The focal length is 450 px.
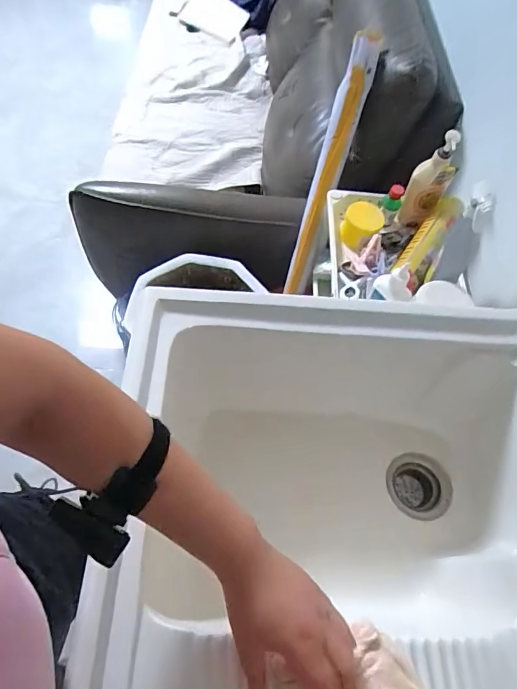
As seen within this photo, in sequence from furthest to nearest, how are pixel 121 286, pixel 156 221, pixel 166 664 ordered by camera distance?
1. pixel 121 286
2. pixel 156 221
3. pixel 166 664

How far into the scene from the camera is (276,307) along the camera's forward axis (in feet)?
2.084

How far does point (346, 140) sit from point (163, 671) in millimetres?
1035

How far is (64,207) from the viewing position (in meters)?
1.706

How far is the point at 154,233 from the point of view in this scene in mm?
1178

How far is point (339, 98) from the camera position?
3.537 feet

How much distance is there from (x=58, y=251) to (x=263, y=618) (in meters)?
1.748

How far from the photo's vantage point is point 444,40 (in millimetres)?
1012

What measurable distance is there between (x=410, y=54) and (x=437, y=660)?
46.10 inches

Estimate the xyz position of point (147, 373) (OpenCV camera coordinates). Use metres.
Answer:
(-0.162, 0.042, 0.652)

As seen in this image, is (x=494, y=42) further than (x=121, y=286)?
No

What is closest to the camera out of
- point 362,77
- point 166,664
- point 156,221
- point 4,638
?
point 4,638

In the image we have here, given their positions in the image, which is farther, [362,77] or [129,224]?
[129,224]

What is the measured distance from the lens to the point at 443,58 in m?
1.046

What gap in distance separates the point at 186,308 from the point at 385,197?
0.627 metres

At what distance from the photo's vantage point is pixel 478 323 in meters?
0.653

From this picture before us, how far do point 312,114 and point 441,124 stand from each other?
0.394 m

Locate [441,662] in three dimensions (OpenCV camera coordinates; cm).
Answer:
(18.9, 32.9, 46.1)

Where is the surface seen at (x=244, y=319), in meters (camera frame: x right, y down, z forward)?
(-0.019, -0.035, 0.626)

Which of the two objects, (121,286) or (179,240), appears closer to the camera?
(179,240)

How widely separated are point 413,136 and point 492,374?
0.664m

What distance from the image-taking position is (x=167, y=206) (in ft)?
3.704

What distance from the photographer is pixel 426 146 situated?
3.505 feet
